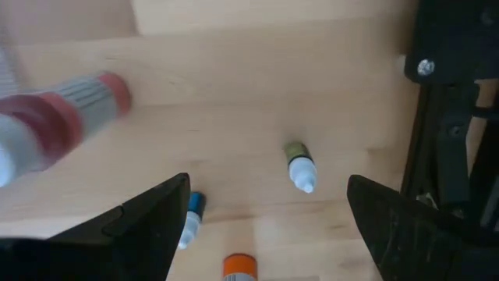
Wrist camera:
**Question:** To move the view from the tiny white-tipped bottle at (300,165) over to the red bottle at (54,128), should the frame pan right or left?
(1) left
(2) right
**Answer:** (1) left

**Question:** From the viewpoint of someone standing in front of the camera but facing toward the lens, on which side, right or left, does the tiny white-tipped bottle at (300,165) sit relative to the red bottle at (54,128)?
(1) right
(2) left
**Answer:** (2) left

